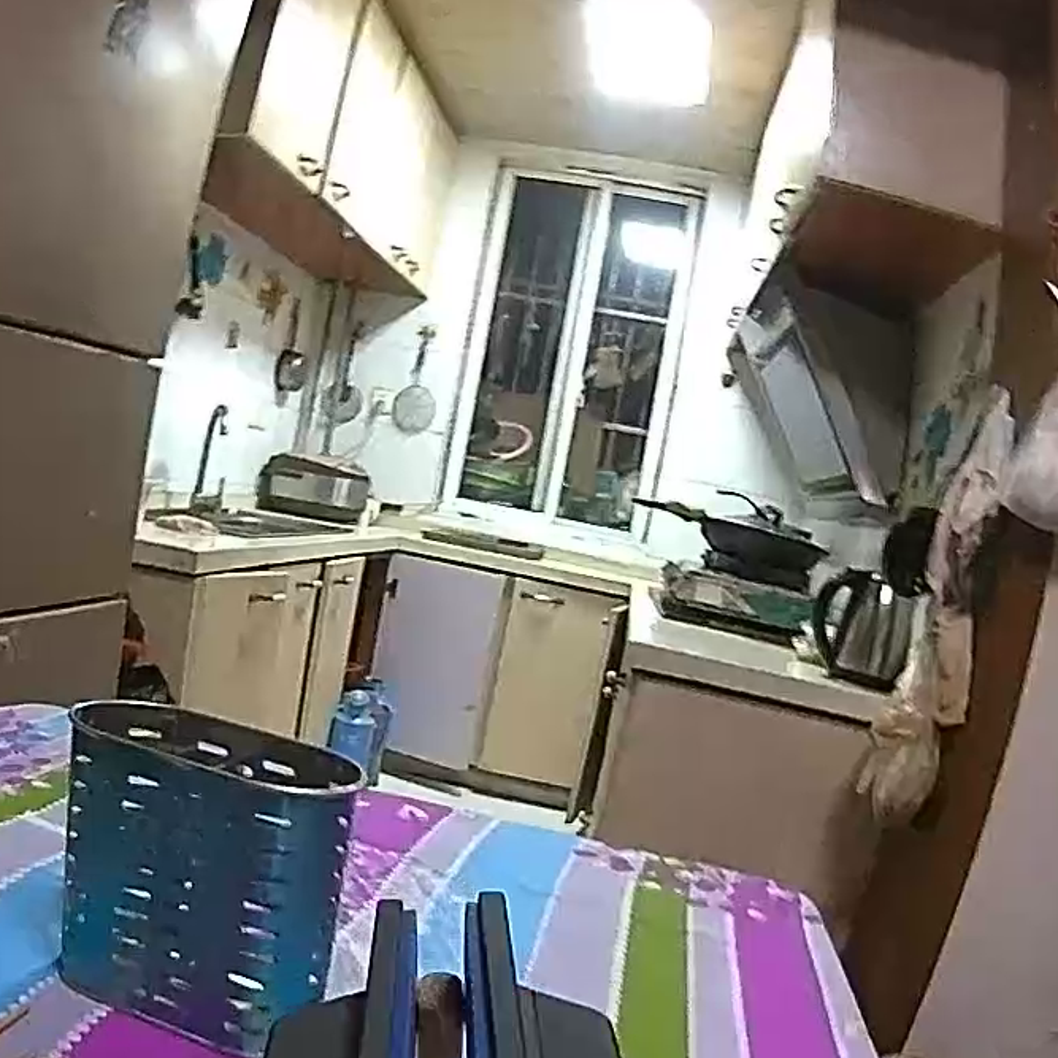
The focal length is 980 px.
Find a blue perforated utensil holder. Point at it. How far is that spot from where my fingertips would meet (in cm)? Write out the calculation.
Where the fingertips would meet: pixel (438, 939), depth ≈ 12.9 cm
Blue perforated utensil holder: pixel (202, 830), depth ≈ 42.8 cm
Ahead = object depth - fingertip depth = 42.8 - 12.9 = 29.9 cm
Right of the fingertips ≈ -10.4 cm
Down from the fingertips ≈ 3.6 cm
Total distance = sqrt(ahead^2 + right^2 + down^2) = sqrt(29.9^2 + (-10.4)^2 + 3.6^2) = 31.9 cm
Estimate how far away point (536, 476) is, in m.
3.63
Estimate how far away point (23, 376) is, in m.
1.05
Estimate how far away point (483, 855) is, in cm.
76.2
